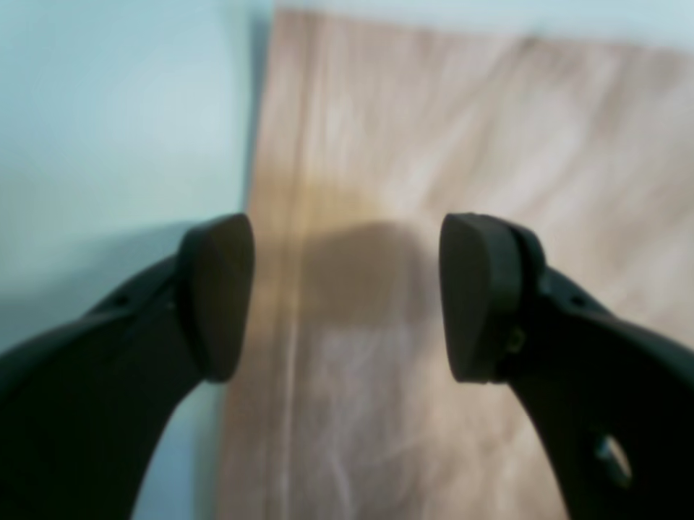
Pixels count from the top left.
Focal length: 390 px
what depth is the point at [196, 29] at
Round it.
~0.14 m.
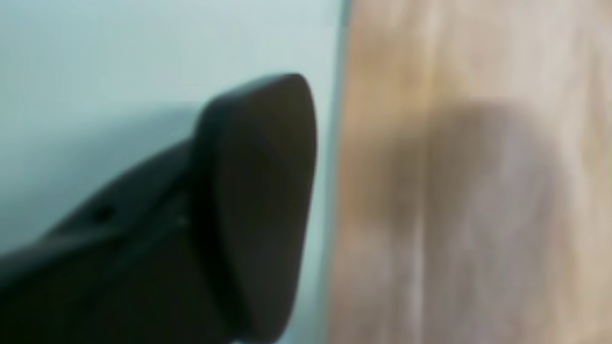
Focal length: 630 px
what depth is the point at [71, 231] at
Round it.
~0.08 m.
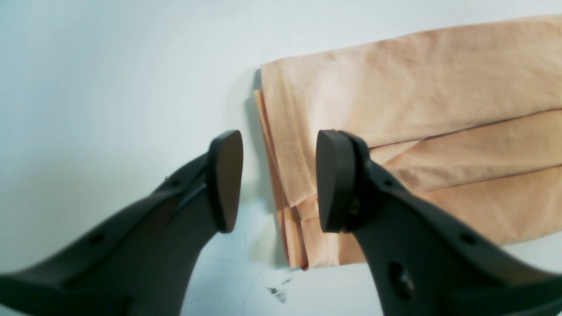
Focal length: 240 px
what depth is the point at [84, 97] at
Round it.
~0.22 m.
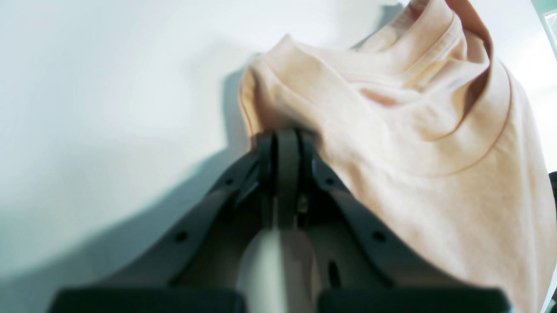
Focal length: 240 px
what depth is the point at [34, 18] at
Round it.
~0.09 m.
